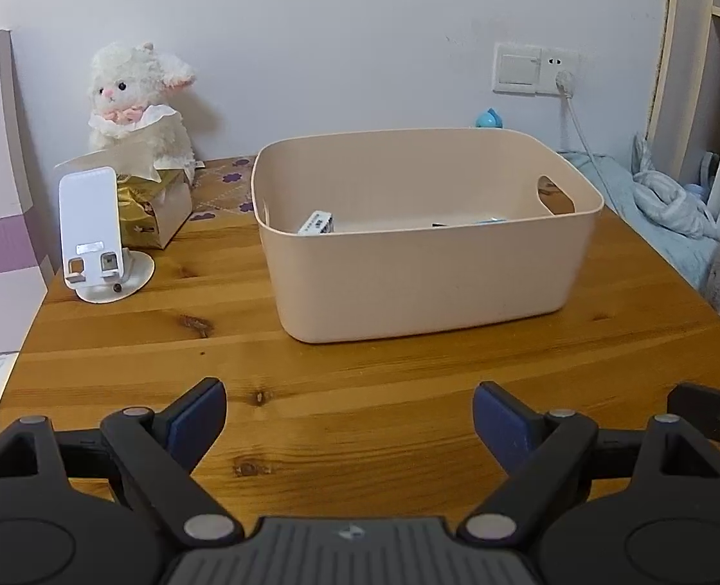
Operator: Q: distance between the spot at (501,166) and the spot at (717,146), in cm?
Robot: About 79.6 centimeters.
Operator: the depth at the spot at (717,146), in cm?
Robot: About 86.6 centimeters.
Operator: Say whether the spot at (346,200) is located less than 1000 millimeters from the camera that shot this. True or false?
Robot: True.
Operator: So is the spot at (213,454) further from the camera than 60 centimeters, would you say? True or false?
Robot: False.
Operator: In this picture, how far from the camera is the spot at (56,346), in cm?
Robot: About 39.4 centimeters.
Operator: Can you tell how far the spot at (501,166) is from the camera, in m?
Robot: About 0.515 meters.
